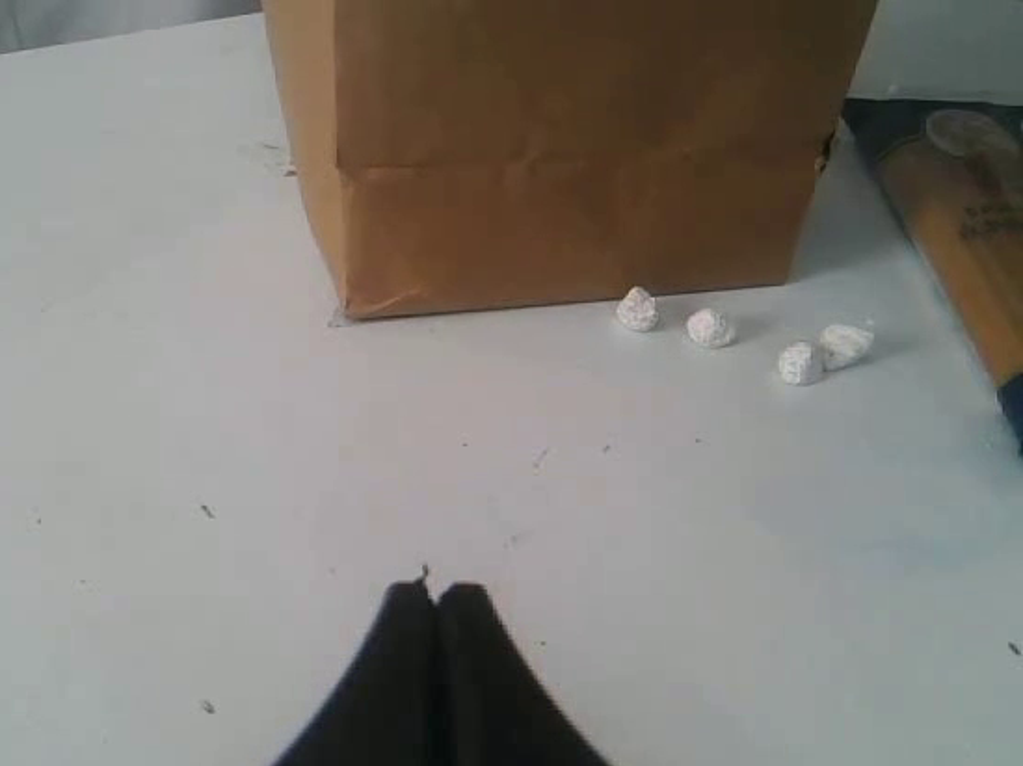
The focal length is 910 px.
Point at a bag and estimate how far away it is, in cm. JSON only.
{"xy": [504, 153], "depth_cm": 35.8}
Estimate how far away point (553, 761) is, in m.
0.077
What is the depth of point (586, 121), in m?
0.356
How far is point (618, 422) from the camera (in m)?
0.364
